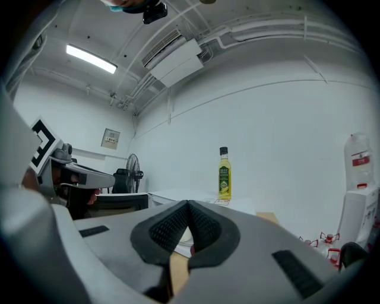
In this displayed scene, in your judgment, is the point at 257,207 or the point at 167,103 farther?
the point at 167,103

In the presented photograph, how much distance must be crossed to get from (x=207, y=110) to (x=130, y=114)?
2758 mm

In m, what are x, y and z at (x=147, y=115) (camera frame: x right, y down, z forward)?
(-1.259, -1.134, 2.371)

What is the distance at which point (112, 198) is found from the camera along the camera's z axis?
0.250 meters

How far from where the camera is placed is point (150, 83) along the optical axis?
1.724 meters

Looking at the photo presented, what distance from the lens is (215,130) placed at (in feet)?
3.453

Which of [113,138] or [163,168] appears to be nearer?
[163,168]

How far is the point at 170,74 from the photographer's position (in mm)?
1325

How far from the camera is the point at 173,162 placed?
4.432ft

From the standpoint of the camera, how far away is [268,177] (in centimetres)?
63.8

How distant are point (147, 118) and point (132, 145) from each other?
989 millimetres

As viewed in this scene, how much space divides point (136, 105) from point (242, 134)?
10.100ft

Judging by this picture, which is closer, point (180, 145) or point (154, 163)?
point (180, 145)

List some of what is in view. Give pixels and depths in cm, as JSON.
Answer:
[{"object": "oil bottle", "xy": [223, 175], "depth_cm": 32.0}]

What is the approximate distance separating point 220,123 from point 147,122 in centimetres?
199.2

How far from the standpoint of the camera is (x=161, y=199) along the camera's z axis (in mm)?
334

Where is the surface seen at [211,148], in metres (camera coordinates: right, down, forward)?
(0.251, -0.069, 1.040)

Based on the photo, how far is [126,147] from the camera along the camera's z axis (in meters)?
2.473
